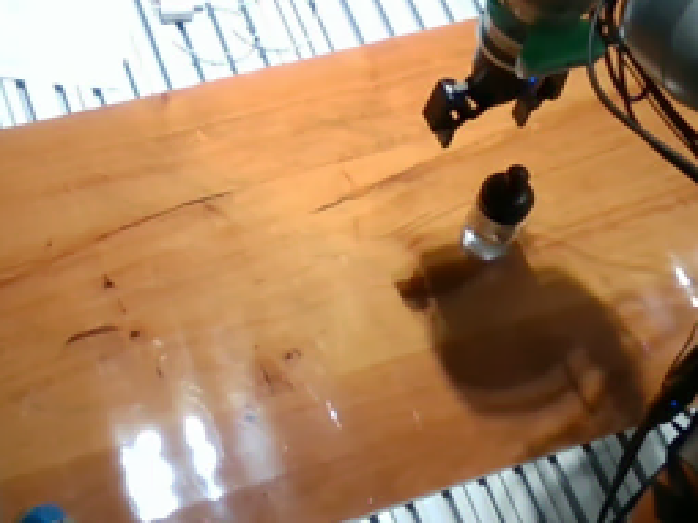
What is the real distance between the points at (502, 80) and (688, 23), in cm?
36.5
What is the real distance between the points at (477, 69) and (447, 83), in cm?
3.2
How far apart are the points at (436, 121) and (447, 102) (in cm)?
3.3
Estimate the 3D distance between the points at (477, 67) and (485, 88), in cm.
2.7
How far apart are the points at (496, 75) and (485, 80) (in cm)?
1.9
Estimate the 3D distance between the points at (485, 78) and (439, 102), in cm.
5.7
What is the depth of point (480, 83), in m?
1.228
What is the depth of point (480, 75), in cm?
122.0
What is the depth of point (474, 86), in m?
1.233
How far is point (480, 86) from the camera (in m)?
1.231
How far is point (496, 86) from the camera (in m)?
1.211
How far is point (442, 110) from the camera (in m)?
1.246
